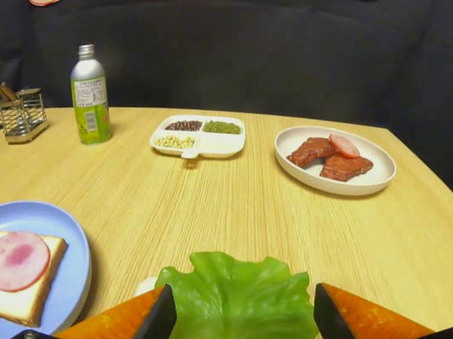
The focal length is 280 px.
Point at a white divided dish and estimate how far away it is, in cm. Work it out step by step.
Location: (214, 144)
Opposite edges: (150, 136), (245, 136)
Apparent span = 245 - 150 = 95 px
True span: about 16.6 cm
Distance from the camera = focal length * true span / apparent span = 280 * 16.6 / 95 = 48.9 cm
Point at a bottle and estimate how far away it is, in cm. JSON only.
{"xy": [86, 77], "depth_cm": 36.8}
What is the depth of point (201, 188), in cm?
35.8
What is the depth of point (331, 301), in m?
0.124
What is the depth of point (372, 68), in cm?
60.2
